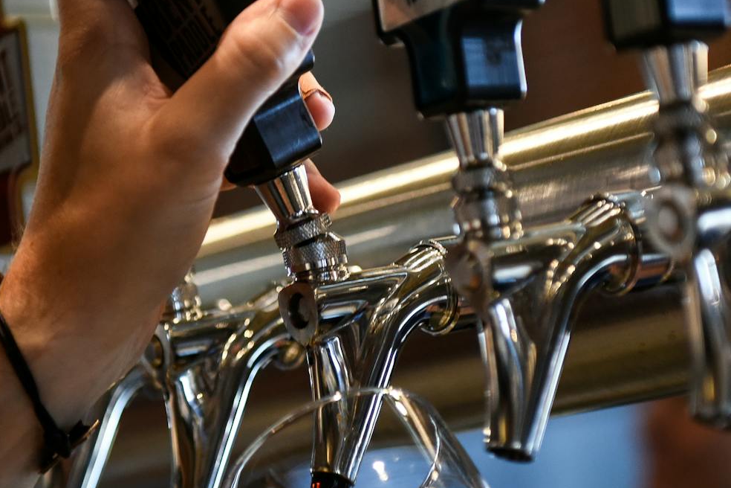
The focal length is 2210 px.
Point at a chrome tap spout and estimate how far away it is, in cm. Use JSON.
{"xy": [541, 306], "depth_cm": 64.7}
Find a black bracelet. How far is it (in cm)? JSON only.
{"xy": [22, 370], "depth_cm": 79.4}
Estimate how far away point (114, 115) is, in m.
0.728
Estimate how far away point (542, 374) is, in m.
0.642
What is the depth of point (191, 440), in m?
0.771
